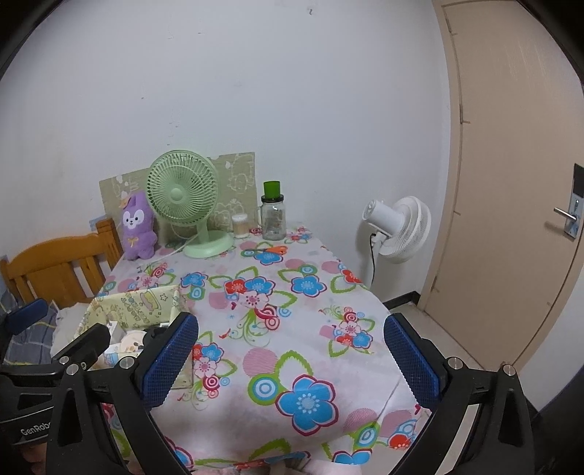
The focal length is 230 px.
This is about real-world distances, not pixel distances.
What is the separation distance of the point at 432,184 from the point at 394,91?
0.55 m

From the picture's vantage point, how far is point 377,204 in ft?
2.56

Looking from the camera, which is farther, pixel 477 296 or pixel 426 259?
pixel 426 259

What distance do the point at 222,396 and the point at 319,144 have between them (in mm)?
817

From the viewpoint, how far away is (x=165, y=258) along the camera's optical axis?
63.5 cm

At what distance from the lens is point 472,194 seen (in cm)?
84.8

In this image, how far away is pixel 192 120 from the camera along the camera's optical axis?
1.980ft

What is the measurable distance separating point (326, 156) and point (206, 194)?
0.49 meters

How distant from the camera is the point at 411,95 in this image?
0.76 m

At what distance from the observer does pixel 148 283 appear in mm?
517

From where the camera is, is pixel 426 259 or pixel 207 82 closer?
pixel 207 82

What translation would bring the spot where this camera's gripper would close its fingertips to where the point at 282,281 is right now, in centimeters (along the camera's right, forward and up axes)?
(-1.9, 39.7, -3.7)

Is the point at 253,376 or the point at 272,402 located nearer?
the point at 272,402

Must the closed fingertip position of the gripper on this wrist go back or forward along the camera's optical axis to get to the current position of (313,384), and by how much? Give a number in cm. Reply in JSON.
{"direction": "forward", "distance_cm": 15.6}

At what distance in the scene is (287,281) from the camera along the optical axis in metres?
0.52

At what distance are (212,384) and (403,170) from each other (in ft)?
3.58

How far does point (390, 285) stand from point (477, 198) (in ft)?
2.38

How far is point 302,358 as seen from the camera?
33.0 centimetres

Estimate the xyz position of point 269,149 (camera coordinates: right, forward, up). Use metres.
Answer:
(-0.071, 0.731, 0.351)

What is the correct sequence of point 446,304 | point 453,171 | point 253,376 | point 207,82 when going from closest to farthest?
point 253,376, point 207,82, point 453,171, point 446,304

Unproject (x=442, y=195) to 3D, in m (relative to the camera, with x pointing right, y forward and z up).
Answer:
(0.878, 1.052, 0.316)

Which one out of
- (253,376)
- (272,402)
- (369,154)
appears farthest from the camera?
(369,154)

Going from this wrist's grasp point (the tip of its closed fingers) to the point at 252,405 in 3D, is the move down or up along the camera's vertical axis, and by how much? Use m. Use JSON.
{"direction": "down", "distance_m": 0.178}

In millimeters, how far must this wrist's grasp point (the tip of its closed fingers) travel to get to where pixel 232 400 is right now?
236

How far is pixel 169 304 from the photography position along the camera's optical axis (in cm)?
35.6

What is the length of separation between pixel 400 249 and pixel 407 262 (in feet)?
1.75

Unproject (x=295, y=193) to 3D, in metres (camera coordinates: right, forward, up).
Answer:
(0.019, 0.831, 0.215)
